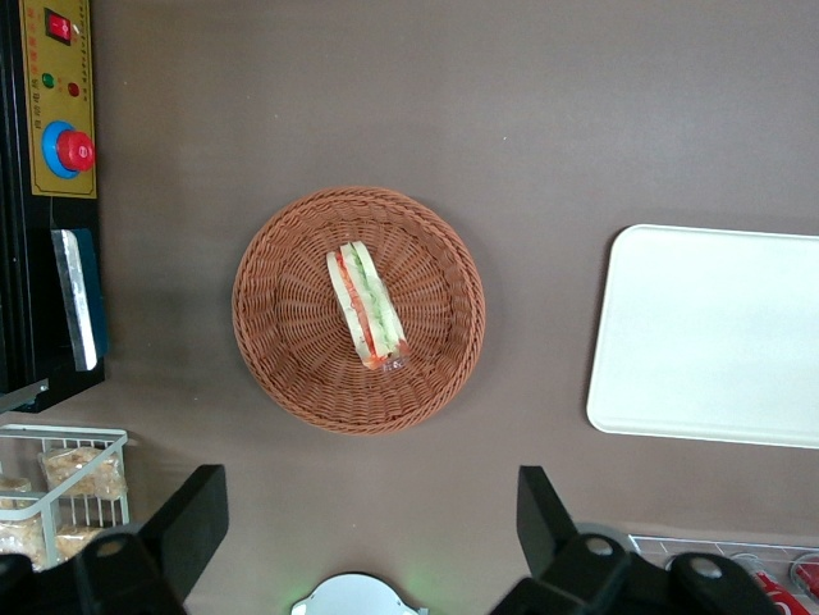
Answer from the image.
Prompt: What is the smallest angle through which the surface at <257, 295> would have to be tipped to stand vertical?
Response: Approx. 35 deg.

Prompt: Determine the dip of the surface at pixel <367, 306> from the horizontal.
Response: Approx. 43 deg.

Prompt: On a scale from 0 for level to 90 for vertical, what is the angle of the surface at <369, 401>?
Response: Approx. 41 deg.

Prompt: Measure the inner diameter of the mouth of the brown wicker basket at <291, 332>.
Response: Approx. 274 mm.

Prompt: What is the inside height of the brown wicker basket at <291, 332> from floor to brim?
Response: Approx. 43 mm.

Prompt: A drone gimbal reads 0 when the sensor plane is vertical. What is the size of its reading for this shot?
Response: Approx. 77 deg.

